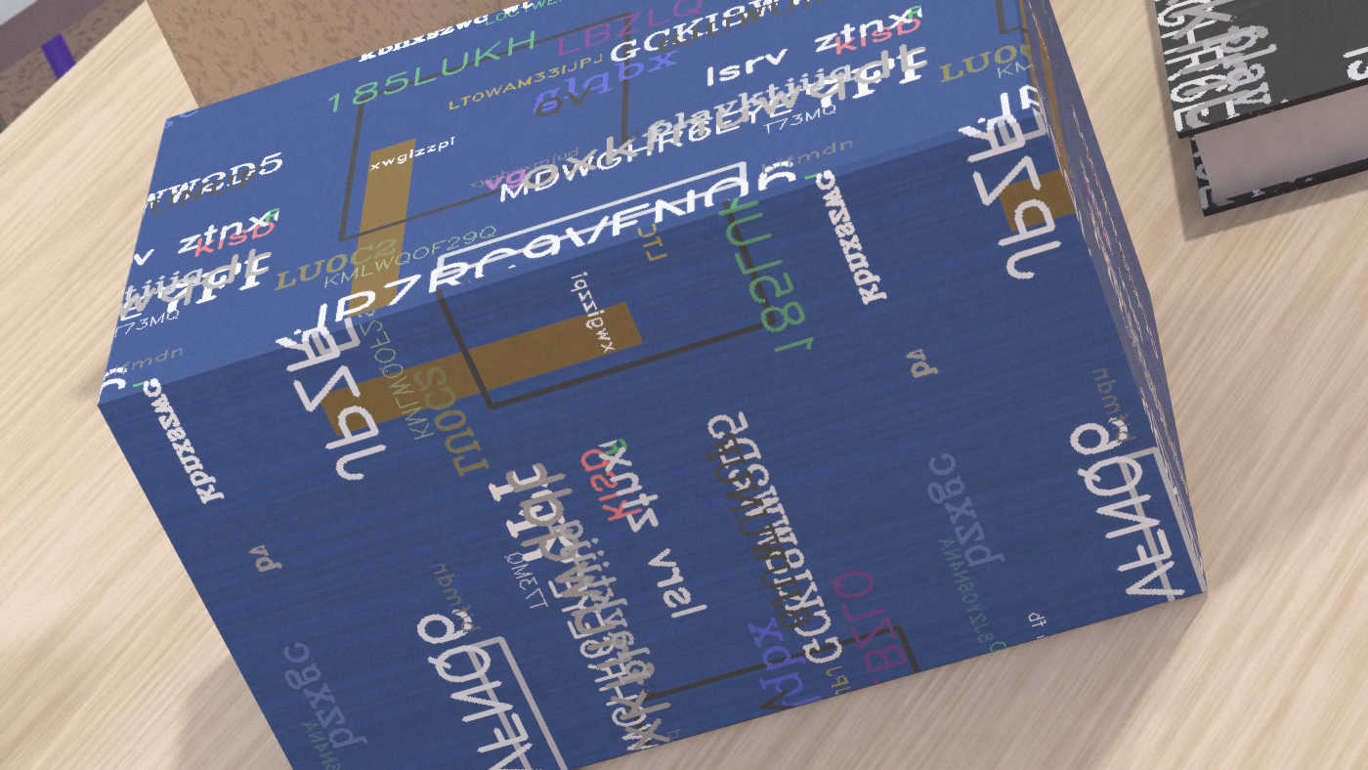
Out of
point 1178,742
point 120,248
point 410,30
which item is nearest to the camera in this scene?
point 1178,742

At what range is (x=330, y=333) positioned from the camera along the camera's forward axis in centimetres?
43.4

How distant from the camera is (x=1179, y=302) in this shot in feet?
1.669

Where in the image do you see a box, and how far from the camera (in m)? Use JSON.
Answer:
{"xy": [645, 373], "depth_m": 0.437}

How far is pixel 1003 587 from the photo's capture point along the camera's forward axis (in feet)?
1.490

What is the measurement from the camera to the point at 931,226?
426mm

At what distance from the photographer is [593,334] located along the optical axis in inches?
17.08

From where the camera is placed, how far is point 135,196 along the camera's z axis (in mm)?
649

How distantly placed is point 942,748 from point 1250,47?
131mm

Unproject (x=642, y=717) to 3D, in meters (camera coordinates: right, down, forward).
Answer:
(-0.005, 0.042, 0.465)

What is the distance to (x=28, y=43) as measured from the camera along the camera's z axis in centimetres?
141.7

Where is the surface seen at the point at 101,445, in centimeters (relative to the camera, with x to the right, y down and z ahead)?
(-9.1, 0.9, 58.2)

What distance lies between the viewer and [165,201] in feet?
1.559

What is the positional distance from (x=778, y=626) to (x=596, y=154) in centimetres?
6.3

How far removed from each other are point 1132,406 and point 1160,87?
5.04 inches

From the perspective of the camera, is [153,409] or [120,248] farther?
[120,248]

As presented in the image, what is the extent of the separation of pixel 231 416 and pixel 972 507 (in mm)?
90

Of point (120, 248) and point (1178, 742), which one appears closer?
point (1178, 742)
